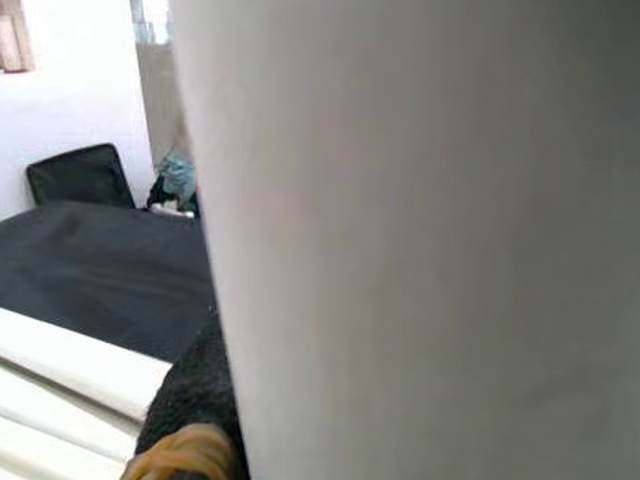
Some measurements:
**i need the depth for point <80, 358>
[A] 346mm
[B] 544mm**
[A]

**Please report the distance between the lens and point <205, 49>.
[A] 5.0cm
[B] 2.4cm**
[A]

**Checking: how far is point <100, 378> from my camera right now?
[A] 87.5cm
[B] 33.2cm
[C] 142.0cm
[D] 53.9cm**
[B]

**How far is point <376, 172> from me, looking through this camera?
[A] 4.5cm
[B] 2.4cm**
[A]

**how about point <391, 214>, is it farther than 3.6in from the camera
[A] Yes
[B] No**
[B]

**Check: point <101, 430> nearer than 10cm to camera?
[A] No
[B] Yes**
[A]

